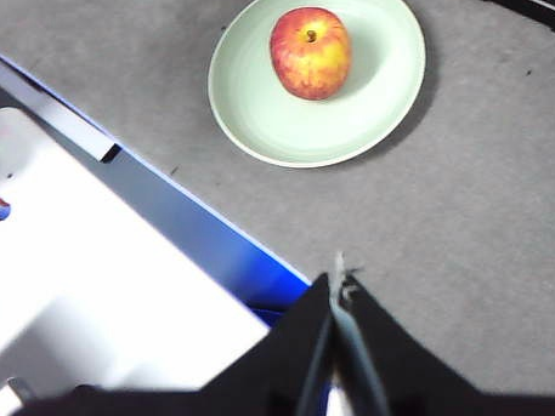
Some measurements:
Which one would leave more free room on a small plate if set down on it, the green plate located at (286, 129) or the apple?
The apple.
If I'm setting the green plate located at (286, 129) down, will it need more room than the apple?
Yes.
